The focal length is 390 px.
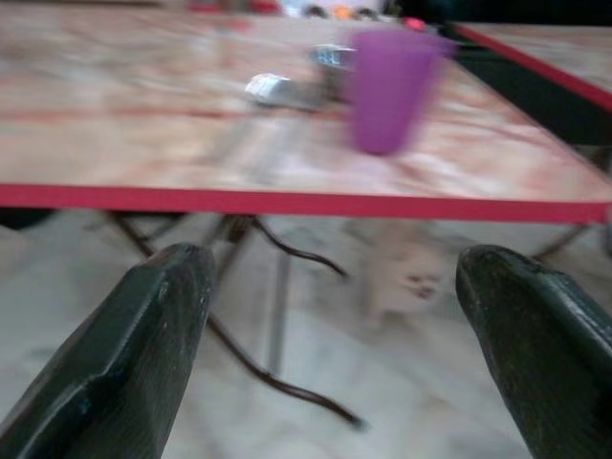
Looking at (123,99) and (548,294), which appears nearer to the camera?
(548,294)

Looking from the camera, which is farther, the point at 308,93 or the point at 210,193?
the point at 308,93

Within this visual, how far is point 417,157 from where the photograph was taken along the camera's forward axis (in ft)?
1.104

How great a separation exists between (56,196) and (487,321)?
29.9cm

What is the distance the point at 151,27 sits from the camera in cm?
82.8

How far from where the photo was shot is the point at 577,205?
28.6 cm

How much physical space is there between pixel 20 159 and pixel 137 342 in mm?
304

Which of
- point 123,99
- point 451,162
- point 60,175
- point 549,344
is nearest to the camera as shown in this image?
point 549,344

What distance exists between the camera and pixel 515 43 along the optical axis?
2.856ft

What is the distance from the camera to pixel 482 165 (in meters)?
0.331

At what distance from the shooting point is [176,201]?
28.4 centimetres

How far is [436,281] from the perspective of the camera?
911 mm

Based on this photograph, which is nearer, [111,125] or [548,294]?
[548,294]

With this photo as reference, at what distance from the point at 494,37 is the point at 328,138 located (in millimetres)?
793

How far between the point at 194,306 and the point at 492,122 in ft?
1.411

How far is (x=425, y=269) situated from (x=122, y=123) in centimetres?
72.4

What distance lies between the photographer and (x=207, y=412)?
2.898ft

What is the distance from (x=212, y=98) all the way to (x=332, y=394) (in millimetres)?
767

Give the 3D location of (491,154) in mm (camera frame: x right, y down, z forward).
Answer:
(168, -65, 352)

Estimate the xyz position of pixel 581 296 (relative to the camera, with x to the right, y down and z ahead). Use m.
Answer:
(0.049, 0.013, 0.069)

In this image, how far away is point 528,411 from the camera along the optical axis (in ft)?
0.237

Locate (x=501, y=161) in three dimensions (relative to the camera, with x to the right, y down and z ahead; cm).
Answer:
(17.1, -5.7, 34.2)

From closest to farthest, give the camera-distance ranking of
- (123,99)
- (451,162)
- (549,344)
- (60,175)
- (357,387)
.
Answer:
(549,344) < (60,175) < (451,162) < (123,99) < (357,387)
